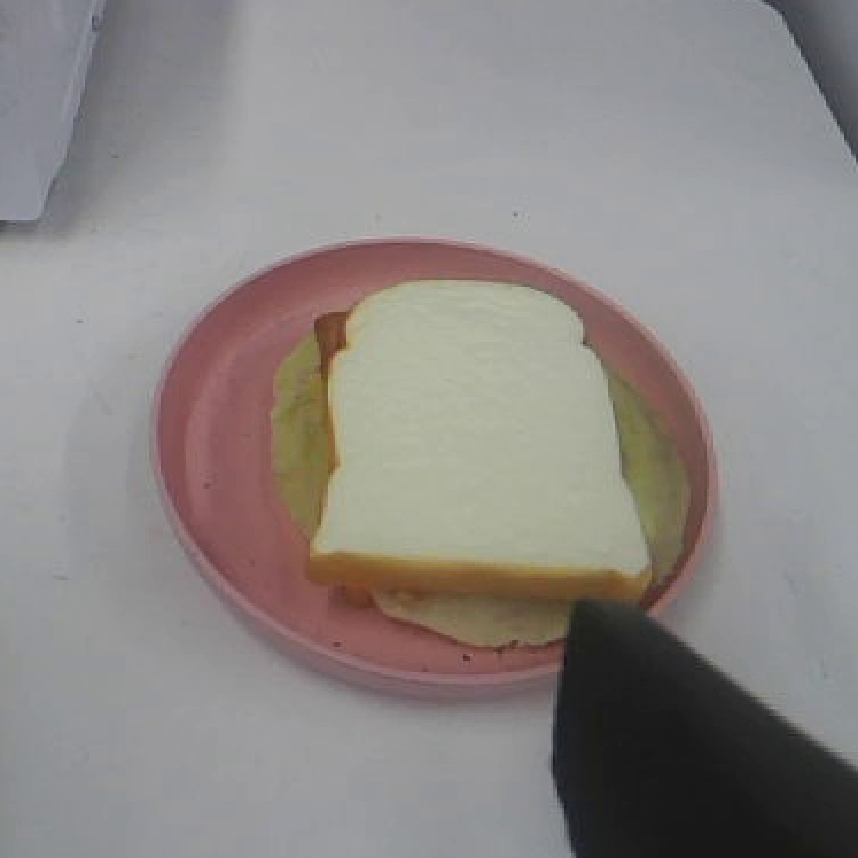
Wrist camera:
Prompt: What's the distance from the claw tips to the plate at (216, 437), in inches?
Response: 13.3 in

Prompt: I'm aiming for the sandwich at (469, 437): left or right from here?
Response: right

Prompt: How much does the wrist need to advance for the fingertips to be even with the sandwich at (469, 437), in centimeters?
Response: 26.5 cm

